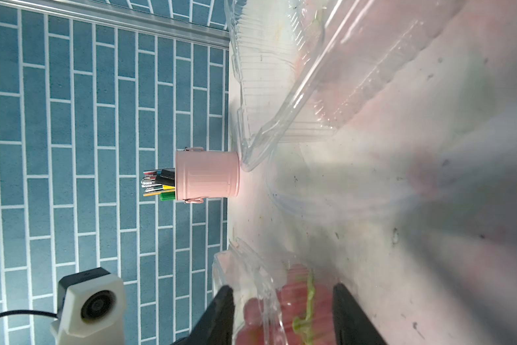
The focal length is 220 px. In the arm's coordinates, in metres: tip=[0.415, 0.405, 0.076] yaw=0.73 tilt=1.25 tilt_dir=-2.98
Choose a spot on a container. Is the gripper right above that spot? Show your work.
Container: at (207, 170)
Spot straight below the gripper: (384, 271)
Gap right in the image ≈ -0.340 m
Gap up in the image ≈ 0.061 m
Image right, in the arm's axes = (cos(yaw), sin(yaw)) = (cos(0.73), sin(0.73)) = (0.745, 0.667)
Image up, in the arm's axes = (-sin(yaw), cos(yaw)) = (-0.667, 0.745)
Move = gap right · image right + gap up · image up = -0.340 · (0.745, 0.667) + 0.061 · (-0.667, 0.745) = (-0.294, -0.181) m
Goal = tip + move = (0.415, 0.405) + (-0.294, -0.181) = (0.121, 0.224) m
Distance to move = √((-0.294)² + (-0.181)²) = 0.345 m
Lined up (within 0.02 m)? 0.345 ≥ 0.02, so no
